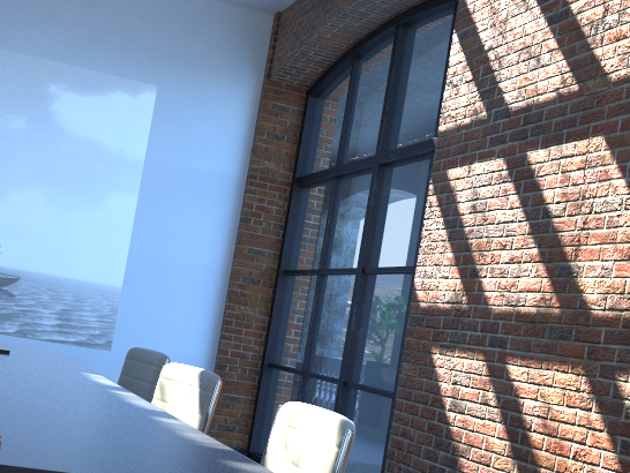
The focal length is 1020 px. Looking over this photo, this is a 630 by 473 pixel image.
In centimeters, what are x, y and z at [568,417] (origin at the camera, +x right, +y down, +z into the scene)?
(101, 72, 414)

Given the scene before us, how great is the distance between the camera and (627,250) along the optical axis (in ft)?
13.2

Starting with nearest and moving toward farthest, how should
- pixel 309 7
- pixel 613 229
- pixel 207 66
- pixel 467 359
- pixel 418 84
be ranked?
1. pixel 613 229
2. pixel 467 359
3. pixel 418 84
4. pixel 309 7
5. pixel 207 66

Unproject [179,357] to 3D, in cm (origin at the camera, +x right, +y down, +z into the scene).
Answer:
(-119, 106, 893)

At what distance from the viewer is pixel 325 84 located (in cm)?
904

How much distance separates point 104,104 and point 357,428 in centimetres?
365

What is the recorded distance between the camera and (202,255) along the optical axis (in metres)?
9.04

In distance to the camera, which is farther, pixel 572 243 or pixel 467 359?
pixel 467 359

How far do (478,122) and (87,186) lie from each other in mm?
4380

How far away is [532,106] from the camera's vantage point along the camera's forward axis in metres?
4.87

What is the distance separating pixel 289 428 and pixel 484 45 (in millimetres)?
3076

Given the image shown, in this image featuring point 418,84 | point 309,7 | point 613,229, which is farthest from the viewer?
point 309,7

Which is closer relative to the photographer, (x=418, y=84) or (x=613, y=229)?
(x=613, y=229)

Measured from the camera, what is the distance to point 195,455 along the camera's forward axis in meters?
2.24

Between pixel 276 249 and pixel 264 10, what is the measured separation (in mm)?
2167

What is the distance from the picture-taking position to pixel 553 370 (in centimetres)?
429

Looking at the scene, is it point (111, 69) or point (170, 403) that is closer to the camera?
point (170, 403)

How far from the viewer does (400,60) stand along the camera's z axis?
7.64 m

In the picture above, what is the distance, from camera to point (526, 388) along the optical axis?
445 cm

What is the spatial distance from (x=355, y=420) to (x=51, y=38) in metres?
4.18

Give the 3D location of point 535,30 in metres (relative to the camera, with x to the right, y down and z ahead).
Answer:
(1.05, -0.98, 4.97)

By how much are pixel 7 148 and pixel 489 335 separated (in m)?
5.13

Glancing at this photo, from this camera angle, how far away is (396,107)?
24.9ft
